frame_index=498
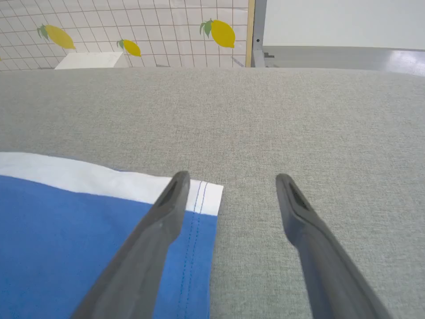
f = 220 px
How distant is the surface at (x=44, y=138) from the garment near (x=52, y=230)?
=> 5.3 inches
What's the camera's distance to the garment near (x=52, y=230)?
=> 6.3 inches
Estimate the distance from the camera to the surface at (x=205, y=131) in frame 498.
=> 9.5 inches
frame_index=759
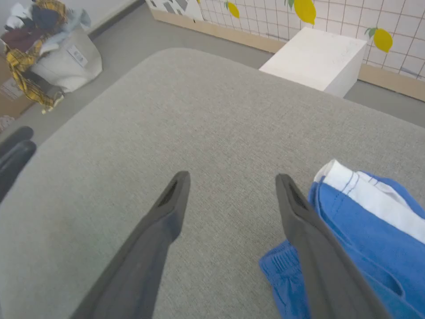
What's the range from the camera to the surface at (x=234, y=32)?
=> 39.8 inches
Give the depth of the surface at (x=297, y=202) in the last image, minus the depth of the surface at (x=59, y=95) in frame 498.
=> -8.4 inches
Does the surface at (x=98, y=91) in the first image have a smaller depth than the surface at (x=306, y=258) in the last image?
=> no
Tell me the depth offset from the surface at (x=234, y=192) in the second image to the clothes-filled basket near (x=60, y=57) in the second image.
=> 36.5 inches
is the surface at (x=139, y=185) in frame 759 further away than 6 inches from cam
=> yes
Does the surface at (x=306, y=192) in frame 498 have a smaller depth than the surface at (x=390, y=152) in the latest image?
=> yes
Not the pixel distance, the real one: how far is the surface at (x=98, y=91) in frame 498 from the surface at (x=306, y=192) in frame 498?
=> 11.5 inches
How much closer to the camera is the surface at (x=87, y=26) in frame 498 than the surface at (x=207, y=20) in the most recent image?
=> 12.6 inches
